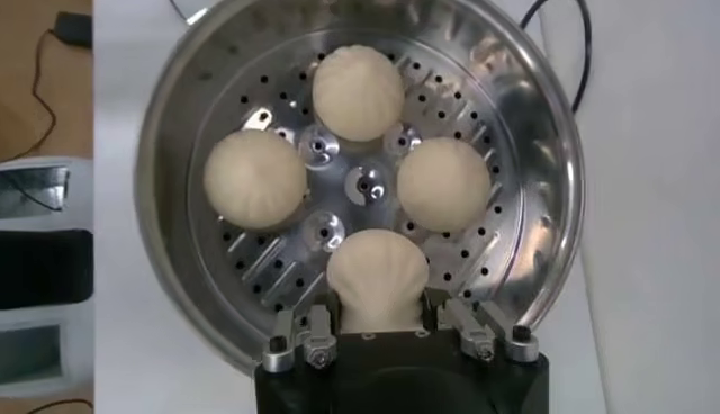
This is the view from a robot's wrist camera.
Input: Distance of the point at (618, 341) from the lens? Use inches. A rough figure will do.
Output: 18
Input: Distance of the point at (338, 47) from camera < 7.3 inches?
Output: No.
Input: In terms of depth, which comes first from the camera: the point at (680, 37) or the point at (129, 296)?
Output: point at (129, 296)
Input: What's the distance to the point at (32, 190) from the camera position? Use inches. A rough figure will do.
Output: 36
